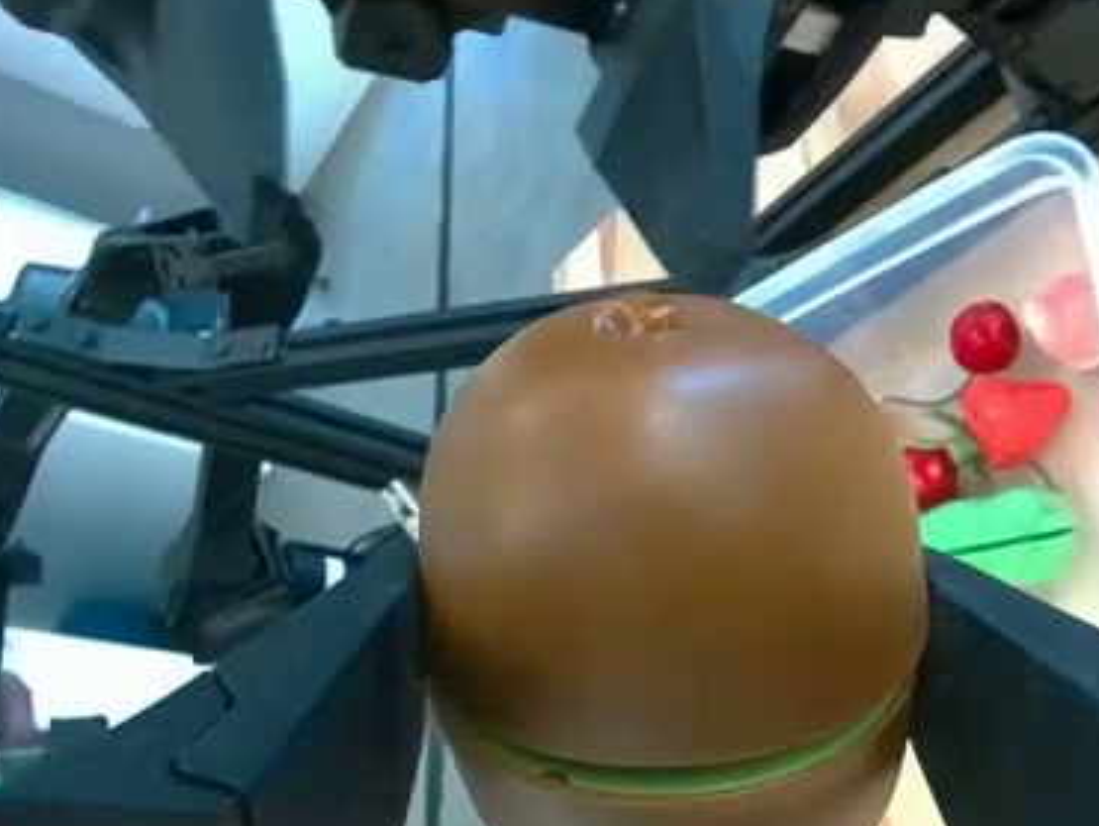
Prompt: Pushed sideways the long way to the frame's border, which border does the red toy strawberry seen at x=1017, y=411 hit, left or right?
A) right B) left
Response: B

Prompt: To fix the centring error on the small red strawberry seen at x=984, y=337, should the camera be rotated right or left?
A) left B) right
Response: B

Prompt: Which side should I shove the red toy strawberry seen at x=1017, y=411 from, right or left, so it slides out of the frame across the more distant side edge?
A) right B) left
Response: A

